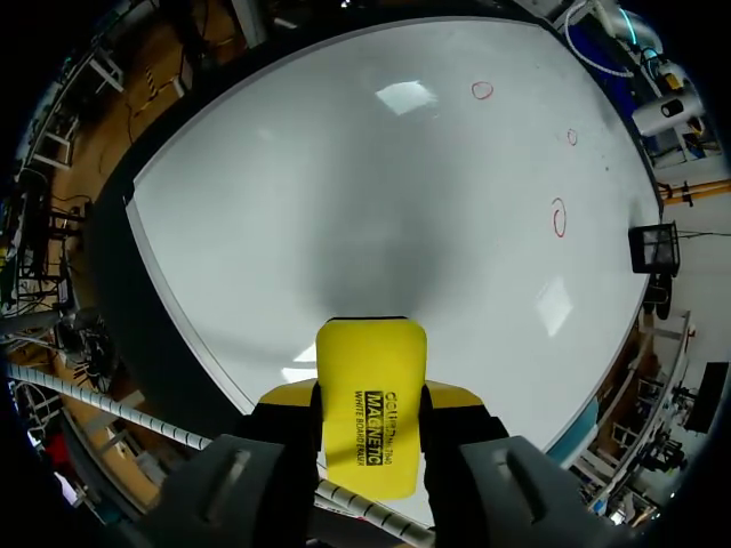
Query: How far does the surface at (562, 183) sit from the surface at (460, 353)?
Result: 224 millimetres
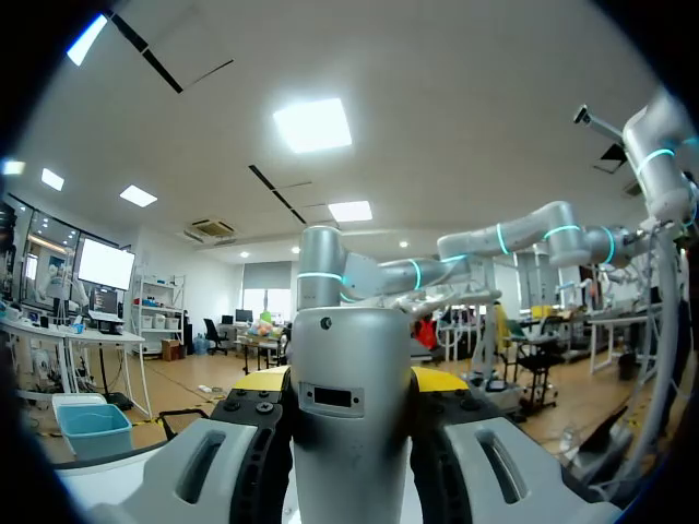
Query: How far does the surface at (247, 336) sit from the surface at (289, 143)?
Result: 1958 millimetres
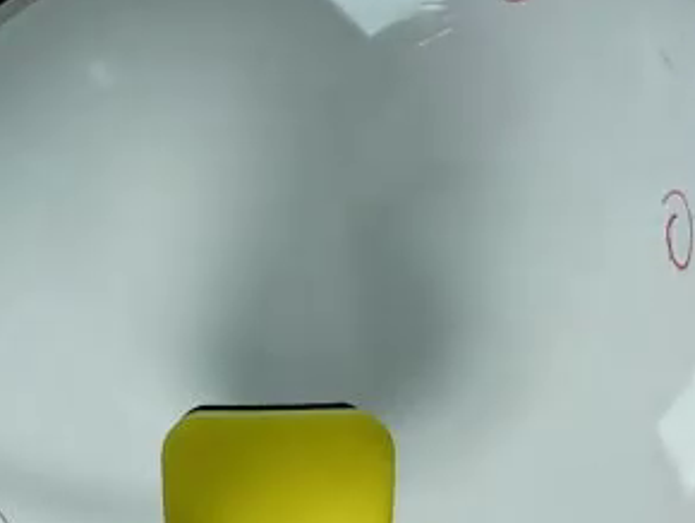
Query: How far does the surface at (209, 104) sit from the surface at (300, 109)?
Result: 39 millimetres
